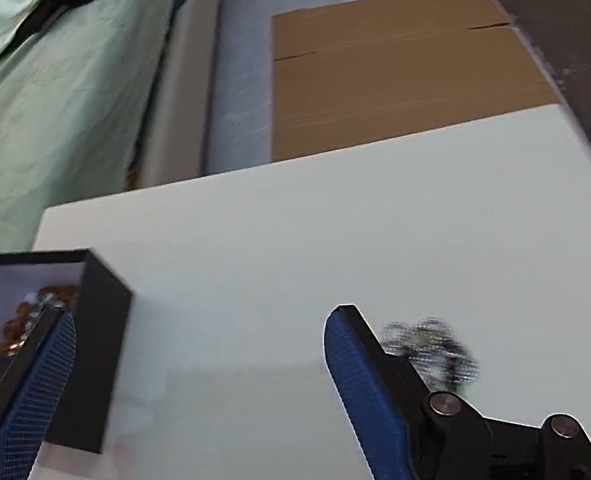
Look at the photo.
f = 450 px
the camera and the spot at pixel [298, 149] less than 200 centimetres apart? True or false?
True

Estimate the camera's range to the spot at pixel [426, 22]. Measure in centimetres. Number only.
107.5

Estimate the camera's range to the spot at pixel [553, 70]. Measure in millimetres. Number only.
864

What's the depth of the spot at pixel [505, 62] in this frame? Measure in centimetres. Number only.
94.1

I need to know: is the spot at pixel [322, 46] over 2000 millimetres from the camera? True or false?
False

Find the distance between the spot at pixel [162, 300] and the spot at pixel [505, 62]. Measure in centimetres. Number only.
100.2

